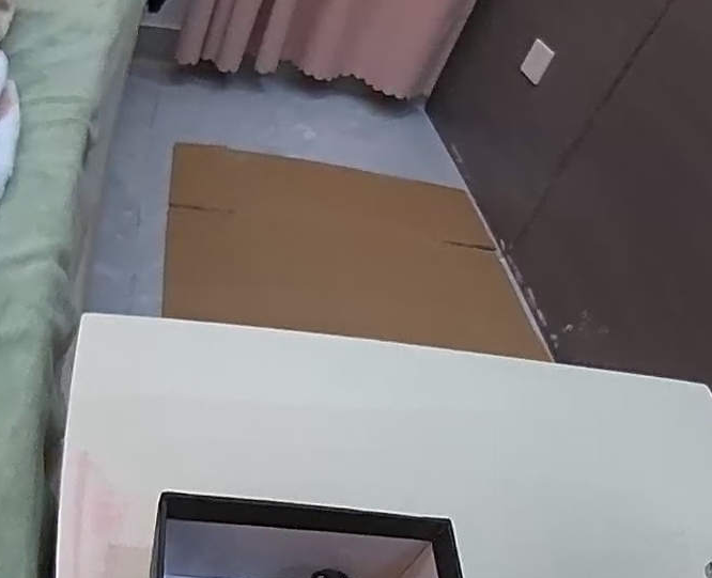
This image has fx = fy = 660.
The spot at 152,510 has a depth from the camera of 25.3cm.
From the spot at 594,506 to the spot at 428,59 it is 156.4cm.
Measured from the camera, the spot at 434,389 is 36.1cm away.
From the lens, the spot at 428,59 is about 170.4cm away.
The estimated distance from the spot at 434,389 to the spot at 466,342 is 79.7cm.
